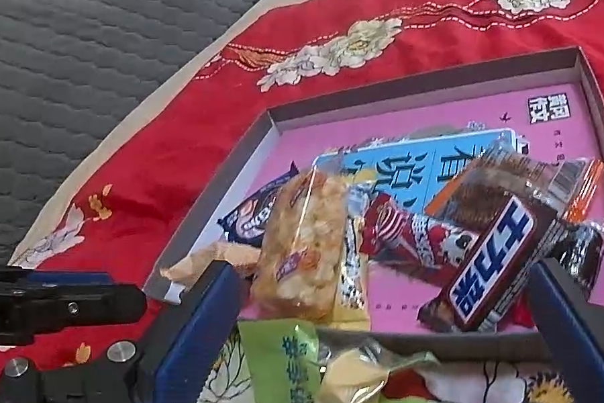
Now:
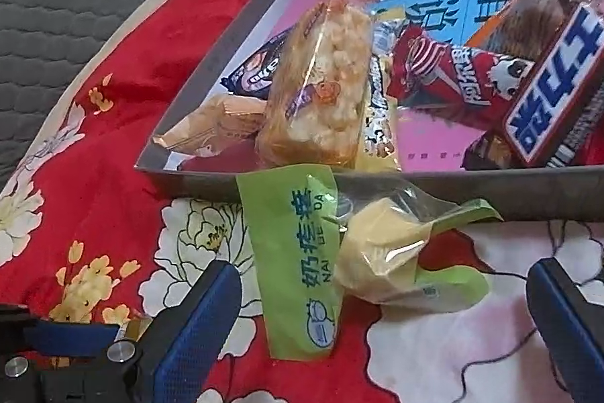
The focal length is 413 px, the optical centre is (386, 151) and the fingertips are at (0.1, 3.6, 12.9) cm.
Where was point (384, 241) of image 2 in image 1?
[353, 383]
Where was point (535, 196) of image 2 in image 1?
[472, 346]
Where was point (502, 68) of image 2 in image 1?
[452, 241]
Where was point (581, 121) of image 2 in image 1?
[507, 292]
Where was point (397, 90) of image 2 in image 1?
[368, 248]
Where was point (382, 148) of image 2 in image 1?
[355, 301]
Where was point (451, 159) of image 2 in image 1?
[410, 311]
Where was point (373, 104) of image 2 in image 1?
[347, 263]
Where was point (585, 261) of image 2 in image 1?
[511, 394]
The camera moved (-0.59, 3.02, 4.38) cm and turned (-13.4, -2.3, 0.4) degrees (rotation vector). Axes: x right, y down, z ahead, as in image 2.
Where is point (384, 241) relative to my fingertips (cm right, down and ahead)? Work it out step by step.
Match in image 1: (353, 383)
Lens distortion: too large to triangulate
Depth by eye ≈ 12.4 cm
Right of the camera = (x - centre x) · depth / focal length = (384 - 386) · 12.4 / 413 = -0.1 cm
Down from the camera = (y - centre y) · depth / focal length = (241 - 151) · 12.4 / 413 = 2.7 cm
From the fingertips = (right, down, depth) - fingertips = (-0.1, 2.7, 12.4) - (0.1, 3.6, 12.9) = (-0.2, -0.9, -0.5) cm
Between the fingers? yes
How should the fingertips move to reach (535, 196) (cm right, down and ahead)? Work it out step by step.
Match in image 1: (472, 346)
Lens distortion: noticeable, but triangulation still works here
Without the rotation = (472, 346) rotated by (13.4, 2.3, -0.4) degrees = (483, 238)
Shift in x = 483 - 535 = -52 px
Pixels from centre = 483 - 386 = 97 px
Depth = (focal length · move right - pixels from centre · move ahead) / shift = (413 · (-0.59) - 97 · 4.38) / (-52) = (-243.67 - 424.86) / (-52) = -668.53 / (-52) = 12.9 cm
Right of the camera ≈ 4.9 cm
Down from the camera ≈ 1.5 cm
From the fingertips = (right, down, depth) - fingertips = (4.9, 1.5, 12.9) - (0.1, 3.6, 12.9) = (4.8, -2.1, 0.0) cm
Between the fingers? no
